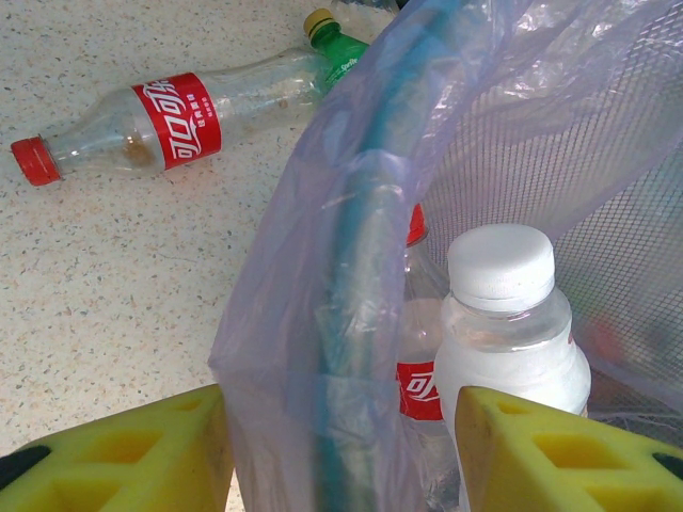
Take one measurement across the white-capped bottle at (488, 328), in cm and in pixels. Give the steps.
Real span ≈ 5.3 cm
Endpoints: (443, 338), (570, 311)
Span in the image = √((570 - 443)² + (338 - 311)²) = 130 px
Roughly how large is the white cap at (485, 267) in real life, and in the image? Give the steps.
Real span ≈ 4.0 cm
Endpoints: (448, 267), (554, 267)
Span in the image = 554 - 448 = 106 px
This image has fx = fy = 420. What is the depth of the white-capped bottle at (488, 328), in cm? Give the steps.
Depth = focal length · real span / span in the image = 420 · 5.3 / 130 = 17.1 cm
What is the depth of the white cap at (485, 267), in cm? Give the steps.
Depth = focal length · real span / span in the image = 420 · 4.0 / 106 = 15.8 cm
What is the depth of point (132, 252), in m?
0.307
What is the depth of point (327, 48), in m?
0.379
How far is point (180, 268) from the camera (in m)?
0.317
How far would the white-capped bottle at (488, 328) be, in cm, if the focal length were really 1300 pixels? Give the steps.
Depth = focal length · real span / span in the image = 1300 · 5.3 / 130 = 53.0 cm
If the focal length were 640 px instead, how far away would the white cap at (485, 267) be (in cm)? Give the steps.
Depth = focal length · real span / span in the image = 640 · 4.0 / 106 = 24.2 cm
